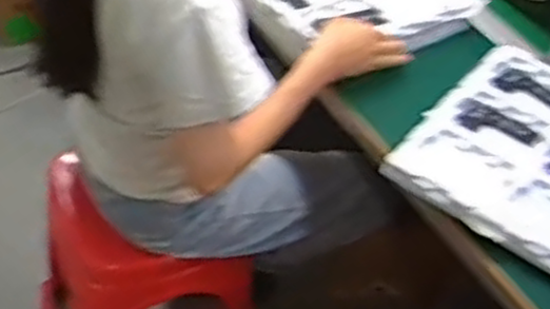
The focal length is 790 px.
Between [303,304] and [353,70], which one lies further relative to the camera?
[303,304]

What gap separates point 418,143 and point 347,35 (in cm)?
18.6

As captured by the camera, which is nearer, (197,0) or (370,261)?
(197,0)

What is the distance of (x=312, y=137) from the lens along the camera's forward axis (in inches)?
52.52

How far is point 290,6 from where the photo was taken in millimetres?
1185

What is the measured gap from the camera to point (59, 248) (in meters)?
1.32

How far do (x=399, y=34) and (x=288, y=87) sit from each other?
0.21 meters

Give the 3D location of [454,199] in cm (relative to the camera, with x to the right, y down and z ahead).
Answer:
(21.2, 5.5, 95.7)

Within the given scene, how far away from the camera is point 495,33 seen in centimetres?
127.1

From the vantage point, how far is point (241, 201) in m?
1.19

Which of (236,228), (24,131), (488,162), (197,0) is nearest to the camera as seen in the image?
(197,0)

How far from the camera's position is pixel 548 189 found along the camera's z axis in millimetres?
988

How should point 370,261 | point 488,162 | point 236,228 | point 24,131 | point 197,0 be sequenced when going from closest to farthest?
point 197,0, point 488,162, point 236,228, point 370,261, point 24,131

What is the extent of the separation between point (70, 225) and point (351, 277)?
0.58 metres

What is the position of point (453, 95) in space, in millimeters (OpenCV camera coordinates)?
(241, -79, 1107)

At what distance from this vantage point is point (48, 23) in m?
1.02

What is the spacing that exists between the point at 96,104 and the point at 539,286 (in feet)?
1.99

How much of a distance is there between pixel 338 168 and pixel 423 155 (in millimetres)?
343

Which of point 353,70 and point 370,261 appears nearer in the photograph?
point 353,70

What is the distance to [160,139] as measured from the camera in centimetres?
103.4

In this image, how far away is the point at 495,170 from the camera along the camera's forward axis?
1008 millimetres

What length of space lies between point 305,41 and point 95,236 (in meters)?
0.45

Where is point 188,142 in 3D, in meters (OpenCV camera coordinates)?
(-0.112, -0.015, 1.012)
